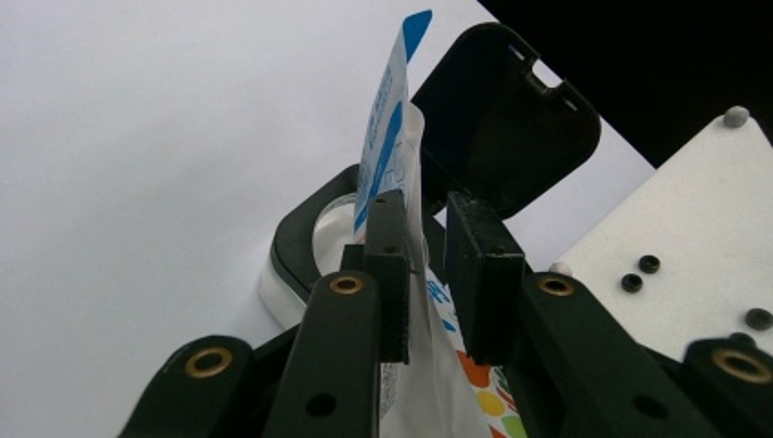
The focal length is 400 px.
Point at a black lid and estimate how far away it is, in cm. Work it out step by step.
Pixel: (511, 128)
Edge pixels: (429, 78), (542, 192)
Apparent size = √((542 - 429)² + (192 - 78)²) = 161 px
True size ≈ 7.1 cm
Depth = focal length · true size / apparent size = 400 · 7.1 / 161 = 17.6 cm
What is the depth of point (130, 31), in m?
0.27
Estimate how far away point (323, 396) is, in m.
0.05
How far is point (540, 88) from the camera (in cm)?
15.7
